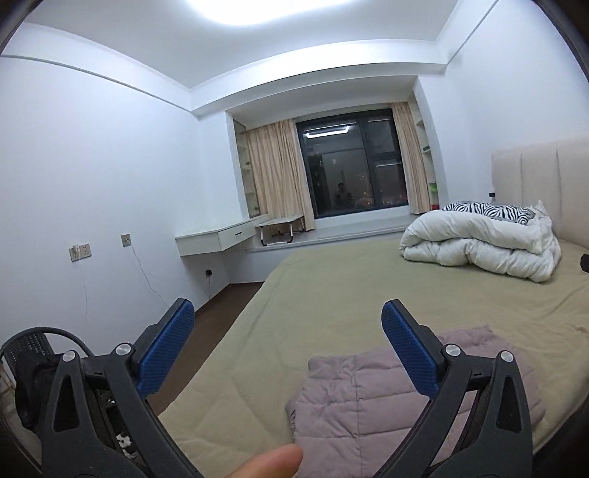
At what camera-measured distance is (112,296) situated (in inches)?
43.89

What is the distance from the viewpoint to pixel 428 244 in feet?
3.37

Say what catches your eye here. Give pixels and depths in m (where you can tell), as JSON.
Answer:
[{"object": "white duvet", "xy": [479, 243], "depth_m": 0.727}, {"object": "mauve quilted jacket", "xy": [350, 405], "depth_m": 0.294}, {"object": "olive bed", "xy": [331, 294], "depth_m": 0.887}, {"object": "headboard", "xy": [534, 173]}]

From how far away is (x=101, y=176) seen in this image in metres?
1.13

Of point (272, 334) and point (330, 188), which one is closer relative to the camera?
point (272, 334)

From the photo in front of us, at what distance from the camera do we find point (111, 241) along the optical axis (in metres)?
1.18

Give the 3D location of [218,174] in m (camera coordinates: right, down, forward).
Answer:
(-0.815, -0.729, 2.519)

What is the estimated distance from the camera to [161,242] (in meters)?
1.67

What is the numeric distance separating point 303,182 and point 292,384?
2893 mm

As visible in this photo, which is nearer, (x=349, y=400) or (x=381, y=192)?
(x=349, y=400)

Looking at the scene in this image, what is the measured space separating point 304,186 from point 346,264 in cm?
195.2

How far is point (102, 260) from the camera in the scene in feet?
3.58

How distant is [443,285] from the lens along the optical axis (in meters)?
0.73

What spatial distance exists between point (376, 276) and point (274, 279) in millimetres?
539

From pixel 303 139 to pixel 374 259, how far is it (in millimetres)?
2520

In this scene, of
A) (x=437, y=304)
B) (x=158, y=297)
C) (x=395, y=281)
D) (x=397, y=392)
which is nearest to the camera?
(x=397, y=392)

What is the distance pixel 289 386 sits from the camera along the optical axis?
378 millimetres

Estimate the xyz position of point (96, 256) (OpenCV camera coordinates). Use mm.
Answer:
(-1203, 120, 1050)
